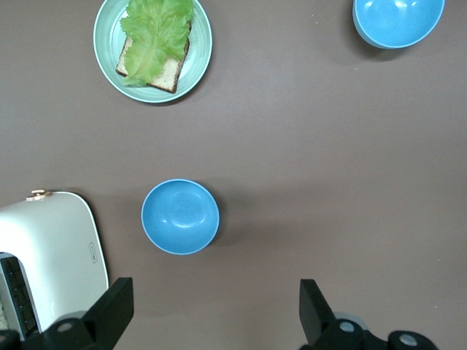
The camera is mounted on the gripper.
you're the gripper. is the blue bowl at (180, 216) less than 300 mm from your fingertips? No.
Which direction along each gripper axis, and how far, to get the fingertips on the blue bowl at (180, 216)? Left: 92 mm, down: 41 mm, forward: 358 mm.
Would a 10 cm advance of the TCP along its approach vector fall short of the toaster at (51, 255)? Yes.
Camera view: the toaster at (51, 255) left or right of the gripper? Left.
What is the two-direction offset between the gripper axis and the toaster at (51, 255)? Left: 257 mm, down: 71 mm.
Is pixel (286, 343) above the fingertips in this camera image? No.
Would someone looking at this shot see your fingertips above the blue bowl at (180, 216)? No.
